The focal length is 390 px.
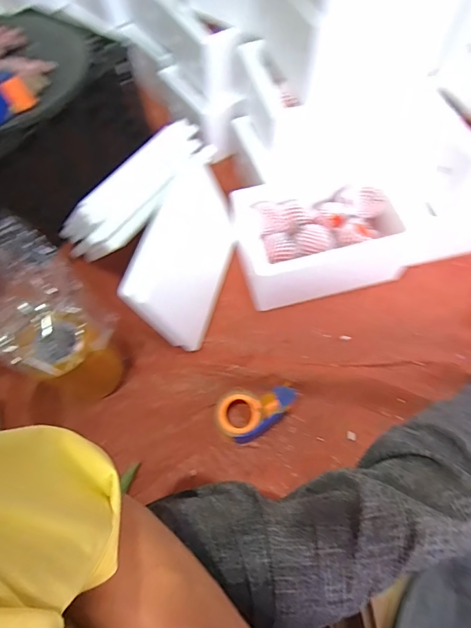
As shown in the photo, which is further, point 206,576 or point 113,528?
point 206,576

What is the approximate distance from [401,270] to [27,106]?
2.827 ft

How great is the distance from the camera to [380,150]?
2.627 ft

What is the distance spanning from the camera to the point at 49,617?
18.4cm

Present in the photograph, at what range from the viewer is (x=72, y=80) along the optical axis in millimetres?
835

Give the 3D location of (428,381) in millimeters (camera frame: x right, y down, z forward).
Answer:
(389, 137, 792)

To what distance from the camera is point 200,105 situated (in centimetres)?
101.2

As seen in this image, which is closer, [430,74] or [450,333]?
[430,74]

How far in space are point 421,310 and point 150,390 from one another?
608mm

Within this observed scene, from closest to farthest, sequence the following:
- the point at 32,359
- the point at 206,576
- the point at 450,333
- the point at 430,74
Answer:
the point at 206,576 → the point at 32,359 → the point at 430,74 → the point at 450,333

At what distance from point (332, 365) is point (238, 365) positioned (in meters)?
0.195

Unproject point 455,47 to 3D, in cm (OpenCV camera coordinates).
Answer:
(38.2, -46.4, 68.3)

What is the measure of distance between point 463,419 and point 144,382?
1.868 ft

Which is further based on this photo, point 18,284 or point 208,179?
point 208,179

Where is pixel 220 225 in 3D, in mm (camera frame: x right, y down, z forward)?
(-36, -204, 906)

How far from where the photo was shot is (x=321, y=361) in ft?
2.750

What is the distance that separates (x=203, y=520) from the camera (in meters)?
0.396

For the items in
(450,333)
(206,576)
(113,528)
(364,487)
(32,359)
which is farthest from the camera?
(450,333)

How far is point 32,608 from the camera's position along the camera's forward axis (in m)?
0.175

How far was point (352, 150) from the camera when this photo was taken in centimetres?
81.9

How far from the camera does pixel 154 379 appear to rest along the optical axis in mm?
811

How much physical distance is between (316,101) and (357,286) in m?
0.387

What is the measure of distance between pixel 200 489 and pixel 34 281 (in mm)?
420
